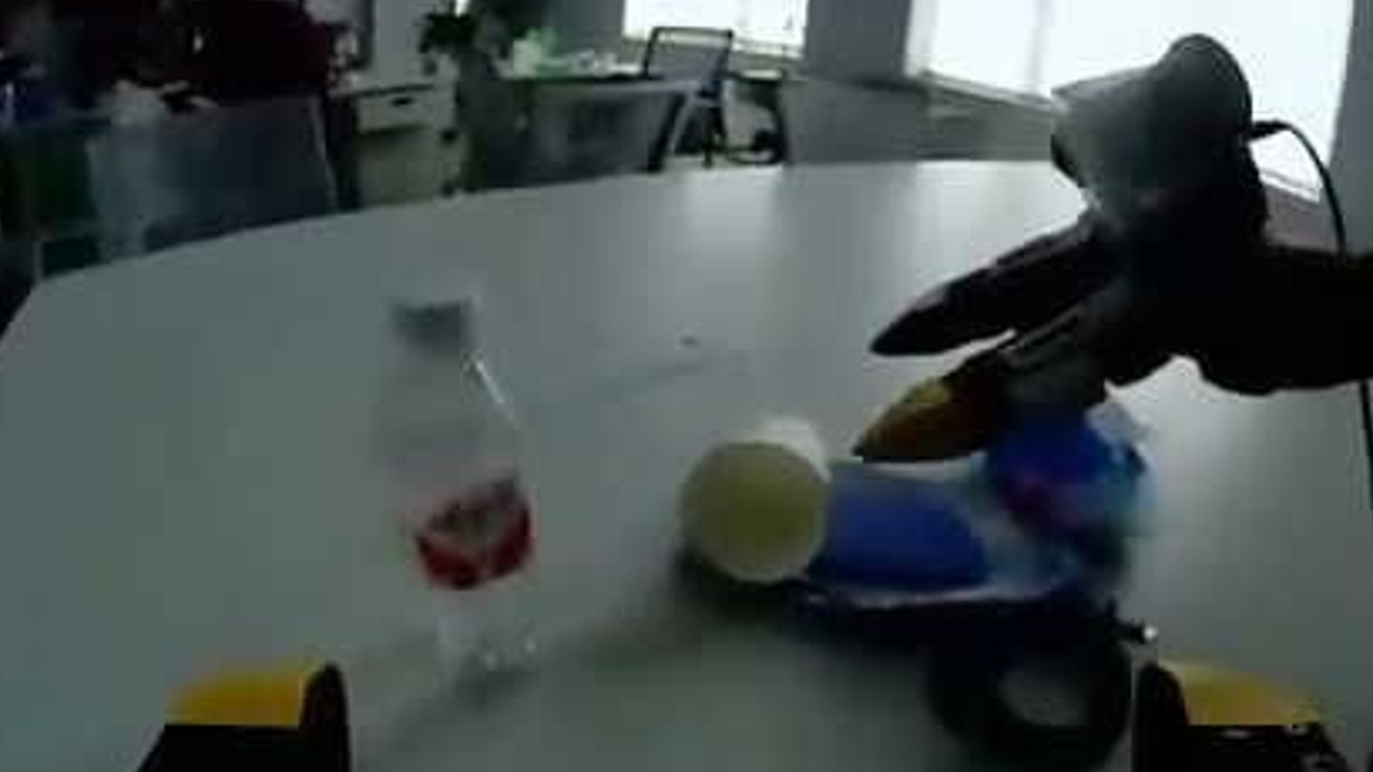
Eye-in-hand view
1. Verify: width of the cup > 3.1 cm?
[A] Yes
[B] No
A
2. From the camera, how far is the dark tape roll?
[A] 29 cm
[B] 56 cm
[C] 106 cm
A
